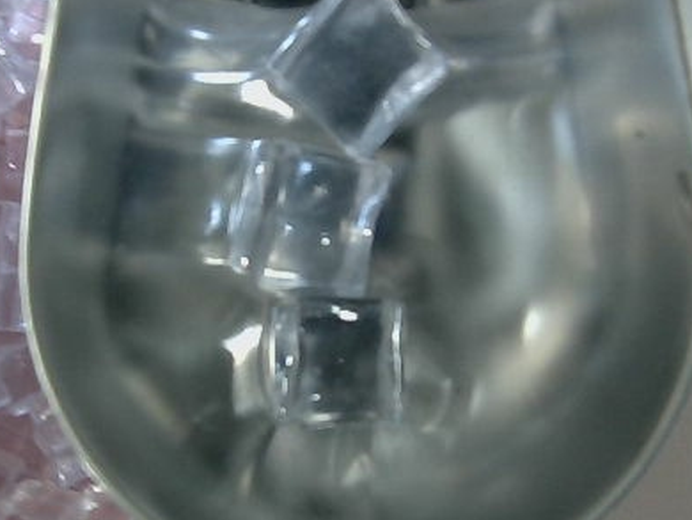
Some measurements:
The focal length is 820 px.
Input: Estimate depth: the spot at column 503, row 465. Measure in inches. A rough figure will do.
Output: 5
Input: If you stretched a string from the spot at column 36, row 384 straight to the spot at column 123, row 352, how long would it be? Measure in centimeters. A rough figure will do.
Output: 14
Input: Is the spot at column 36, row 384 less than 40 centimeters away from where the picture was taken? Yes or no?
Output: yes
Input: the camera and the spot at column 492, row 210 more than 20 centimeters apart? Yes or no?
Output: no
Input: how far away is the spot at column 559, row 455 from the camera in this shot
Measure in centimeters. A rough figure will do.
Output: 12
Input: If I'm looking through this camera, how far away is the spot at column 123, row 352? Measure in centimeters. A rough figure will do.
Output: 12
